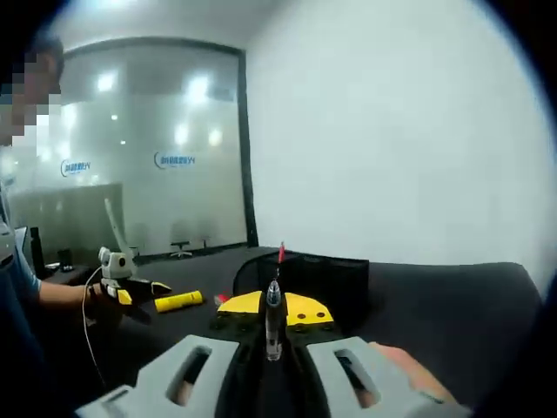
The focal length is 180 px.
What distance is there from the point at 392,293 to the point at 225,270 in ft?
1.76

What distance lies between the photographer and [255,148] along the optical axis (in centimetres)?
106.1

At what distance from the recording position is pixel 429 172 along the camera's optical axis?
0.36 metres

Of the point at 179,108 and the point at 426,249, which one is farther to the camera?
the point at 179,108

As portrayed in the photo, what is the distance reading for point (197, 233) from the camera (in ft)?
3.13

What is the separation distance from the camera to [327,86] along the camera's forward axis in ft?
1.95

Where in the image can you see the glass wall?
[131,165]

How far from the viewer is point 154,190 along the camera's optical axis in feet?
2.71

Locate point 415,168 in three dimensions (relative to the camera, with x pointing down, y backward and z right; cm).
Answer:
(-10.9, -39.2, 38.3)

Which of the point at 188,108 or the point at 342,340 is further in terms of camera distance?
the point at 188,108

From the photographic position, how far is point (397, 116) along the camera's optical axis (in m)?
0.41

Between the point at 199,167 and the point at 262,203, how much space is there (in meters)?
0.42

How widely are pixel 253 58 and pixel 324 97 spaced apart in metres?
0.86

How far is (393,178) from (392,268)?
0.844 ft

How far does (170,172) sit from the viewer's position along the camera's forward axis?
0.88m

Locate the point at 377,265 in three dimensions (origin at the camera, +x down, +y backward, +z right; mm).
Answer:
(174, -483, 308)

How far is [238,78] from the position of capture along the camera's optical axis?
1124 millimetres
